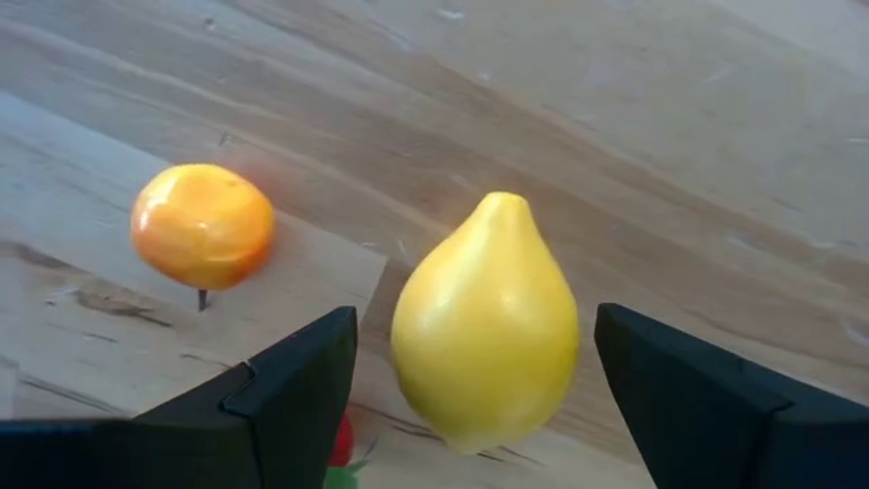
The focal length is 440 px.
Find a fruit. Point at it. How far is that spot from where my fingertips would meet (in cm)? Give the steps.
Where the fingertips would meet: at (487, 321), depth ≈ 10.9 cm
Fruit: at (484, 321), depth ≈ 9.0 cm
Forward = object depth - fingertip depth = 9.0 - 10.9 = -1.9 cm
Right of the fingertips ≈ -0.3 cm
Down from the fingertips ≈ -0.3 cm
Distance = sqrt(forward^2 + right^2 + down^2) = sqrt((-1.9)^2 + (-0.3)^2 + (-0.3)^2) = 1.9 cm
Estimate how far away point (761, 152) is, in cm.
10.6
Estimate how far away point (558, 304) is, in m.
0.093
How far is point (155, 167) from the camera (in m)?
0.122
